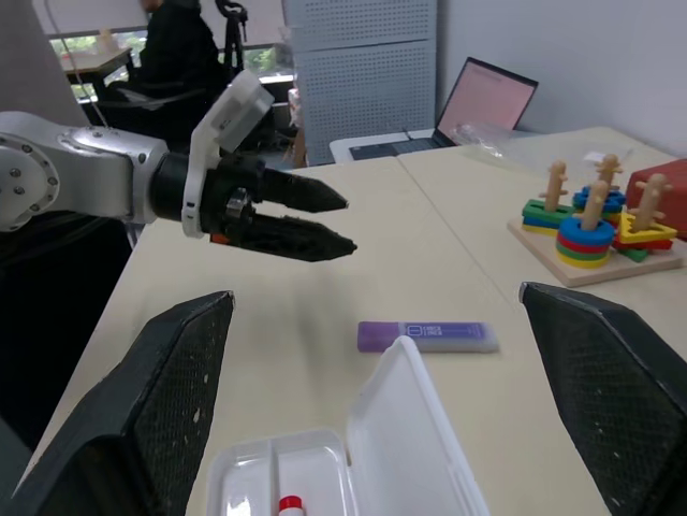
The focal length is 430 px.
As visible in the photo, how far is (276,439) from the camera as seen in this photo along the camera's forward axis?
0.296m

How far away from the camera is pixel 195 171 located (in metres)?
0.280

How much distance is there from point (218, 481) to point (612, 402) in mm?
274

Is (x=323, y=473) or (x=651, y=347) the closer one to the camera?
(x=651, y=347)

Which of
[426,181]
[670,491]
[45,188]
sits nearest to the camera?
[670,491]

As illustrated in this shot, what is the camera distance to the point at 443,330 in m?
0.363

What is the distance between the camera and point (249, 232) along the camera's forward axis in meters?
0.294

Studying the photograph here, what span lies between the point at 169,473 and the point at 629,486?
7.2cm

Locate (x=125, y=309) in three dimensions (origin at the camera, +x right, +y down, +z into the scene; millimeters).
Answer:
(-227, 52, 446)

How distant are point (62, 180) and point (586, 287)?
0.463 metres

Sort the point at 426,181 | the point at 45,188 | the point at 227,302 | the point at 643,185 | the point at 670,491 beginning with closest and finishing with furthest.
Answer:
the point at 670,491, the point at 227,302, the point at 45,188, the point at 643,185, the point at 426,181

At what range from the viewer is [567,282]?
0.422 m

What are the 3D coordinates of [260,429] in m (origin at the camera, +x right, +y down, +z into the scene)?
(-0.058, 0.125, 0.311)

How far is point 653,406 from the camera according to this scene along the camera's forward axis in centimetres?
6.1

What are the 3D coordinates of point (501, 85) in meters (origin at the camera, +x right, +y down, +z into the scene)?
(0.405, -0.435, 1.048)

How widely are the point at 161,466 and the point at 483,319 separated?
37.1 centimetres

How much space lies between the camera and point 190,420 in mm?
75

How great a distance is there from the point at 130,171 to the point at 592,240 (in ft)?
1.373

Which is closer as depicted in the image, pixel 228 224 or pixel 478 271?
pixel 228 224

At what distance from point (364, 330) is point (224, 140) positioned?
19.3 cm

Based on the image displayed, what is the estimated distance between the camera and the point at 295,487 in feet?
0.892

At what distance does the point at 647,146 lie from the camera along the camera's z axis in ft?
2.309

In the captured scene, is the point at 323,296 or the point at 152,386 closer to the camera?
the point at 152,386
